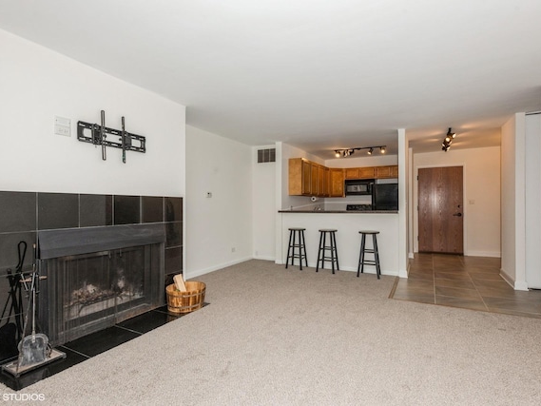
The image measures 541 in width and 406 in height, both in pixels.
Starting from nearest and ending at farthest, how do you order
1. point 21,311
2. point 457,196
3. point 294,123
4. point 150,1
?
point 150,1, point 21,311, point 294,123, point 457,196

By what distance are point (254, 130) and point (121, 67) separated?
2661 mm

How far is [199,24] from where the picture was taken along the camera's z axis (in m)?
2.19

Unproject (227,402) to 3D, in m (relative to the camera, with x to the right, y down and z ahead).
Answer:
(-0.26, 1.20, 1.87)

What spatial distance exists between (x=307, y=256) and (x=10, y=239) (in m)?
4.63

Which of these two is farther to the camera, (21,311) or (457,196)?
(457,196)

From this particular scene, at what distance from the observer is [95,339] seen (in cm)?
274

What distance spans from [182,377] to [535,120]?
5.32 meters

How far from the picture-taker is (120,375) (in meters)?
2.18

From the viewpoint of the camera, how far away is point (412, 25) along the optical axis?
2.20 metres

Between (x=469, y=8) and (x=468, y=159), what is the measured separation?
6044 mm

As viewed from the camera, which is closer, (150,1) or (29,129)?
(150,1)

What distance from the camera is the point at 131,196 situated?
3.23 m

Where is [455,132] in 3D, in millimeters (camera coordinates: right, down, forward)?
(3256, -1235, 5486)

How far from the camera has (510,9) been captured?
2.03 m

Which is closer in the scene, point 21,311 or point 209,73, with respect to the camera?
point 21,311

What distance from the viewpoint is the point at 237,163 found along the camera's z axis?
6.30 m

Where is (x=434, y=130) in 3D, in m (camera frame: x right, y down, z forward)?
(2.83, -1.24, 5.37)

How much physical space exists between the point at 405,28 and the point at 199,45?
1552 millimetres

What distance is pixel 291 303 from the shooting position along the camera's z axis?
3.73 m

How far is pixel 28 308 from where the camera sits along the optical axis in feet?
7.78

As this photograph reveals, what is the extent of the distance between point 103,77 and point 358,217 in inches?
173

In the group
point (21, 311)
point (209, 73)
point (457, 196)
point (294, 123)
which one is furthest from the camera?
point (457, 196)
